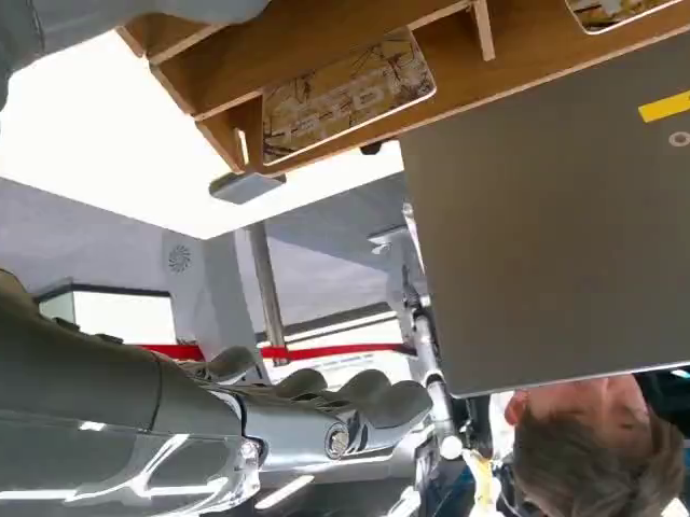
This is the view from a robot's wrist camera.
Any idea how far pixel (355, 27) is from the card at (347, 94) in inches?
~1.1 in
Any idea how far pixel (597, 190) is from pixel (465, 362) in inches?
~4.9 in
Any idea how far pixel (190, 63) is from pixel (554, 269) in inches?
~8.5 in
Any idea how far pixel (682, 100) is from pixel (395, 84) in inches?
~9.0 in
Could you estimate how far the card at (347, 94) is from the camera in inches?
~5.7 in
